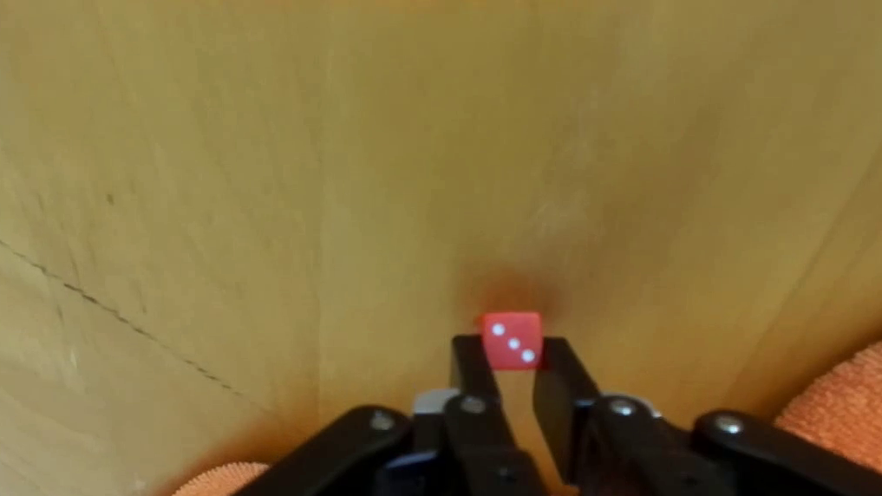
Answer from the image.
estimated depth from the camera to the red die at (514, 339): 167 millimetres.
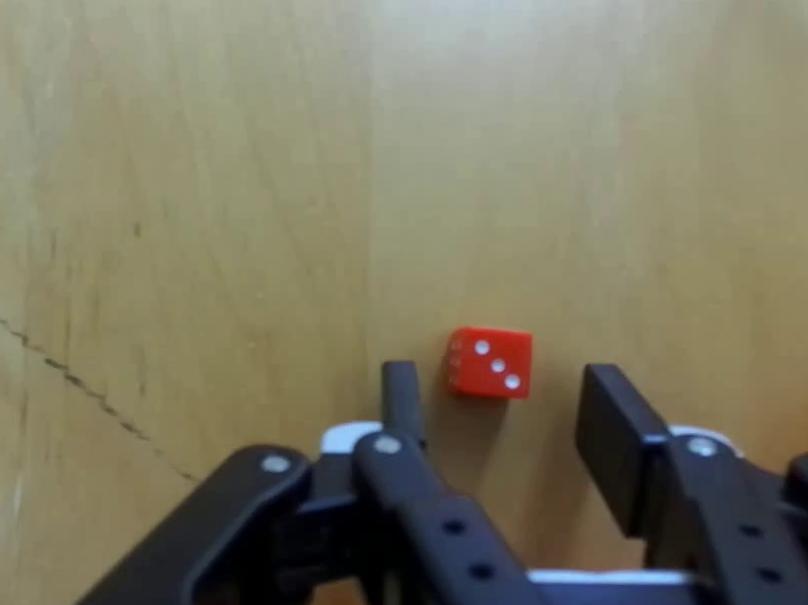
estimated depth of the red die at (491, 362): 164 millimetres.
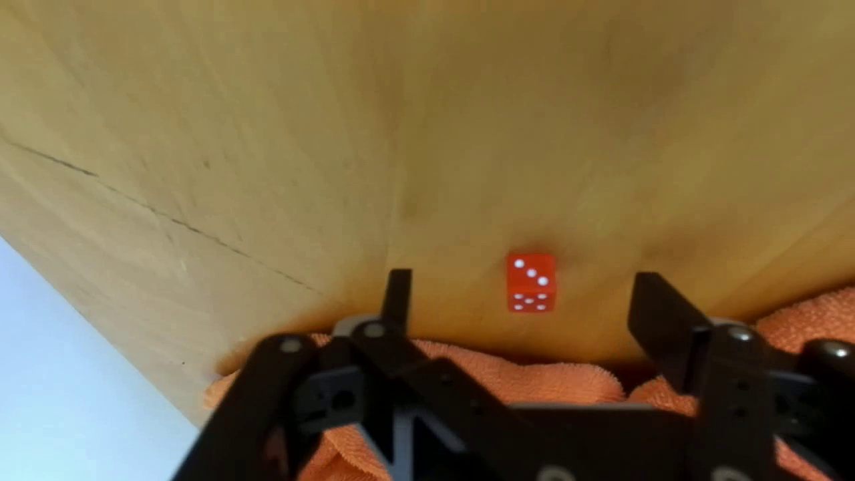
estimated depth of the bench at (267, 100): 123 millimetres.
